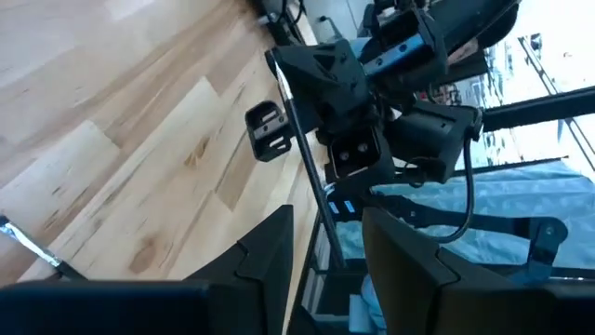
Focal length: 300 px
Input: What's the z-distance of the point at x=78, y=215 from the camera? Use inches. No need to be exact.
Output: Depth: 9 inches.
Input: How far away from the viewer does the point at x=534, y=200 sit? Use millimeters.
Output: Roughly 2100 millimeters from the viewpoint.
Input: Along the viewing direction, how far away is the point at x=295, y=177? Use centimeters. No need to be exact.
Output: 51 centimeters or so.
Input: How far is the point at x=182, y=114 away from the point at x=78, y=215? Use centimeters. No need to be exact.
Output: I'd say 14 centimeters.
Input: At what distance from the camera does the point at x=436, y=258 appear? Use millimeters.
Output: It's about 67 millimeters away.
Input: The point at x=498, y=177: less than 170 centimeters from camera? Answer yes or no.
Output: No.
